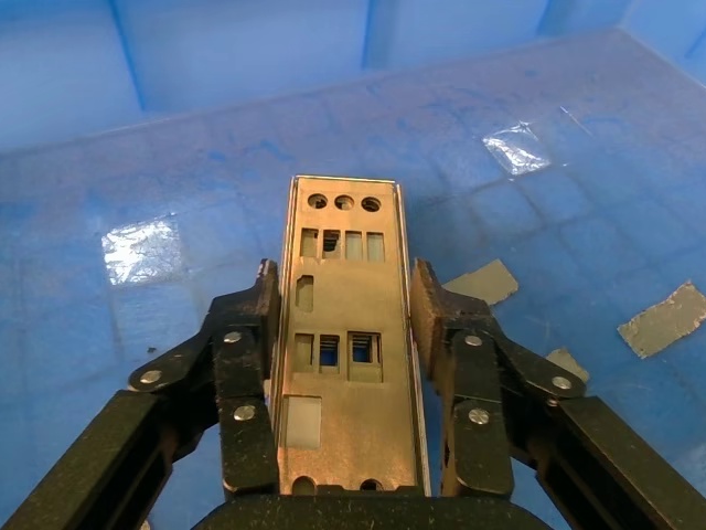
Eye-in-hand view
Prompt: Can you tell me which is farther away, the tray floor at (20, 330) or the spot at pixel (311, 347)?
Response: The tray floor at (20, 330)

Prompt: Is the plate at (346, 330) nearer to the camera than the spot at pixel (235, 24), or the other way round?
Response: The plate at (346, 330)

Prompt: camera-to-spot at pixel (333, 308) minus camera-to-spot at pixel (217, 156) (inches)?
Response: -3.5 inches

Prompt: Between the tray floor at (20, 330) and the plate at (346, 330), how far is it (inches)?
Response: 5.5 inches

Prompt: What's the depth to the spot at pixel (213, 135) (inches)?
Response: 10.5 inches

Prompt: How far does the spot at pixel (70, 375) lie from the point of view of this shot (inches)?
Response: 7.2 inches

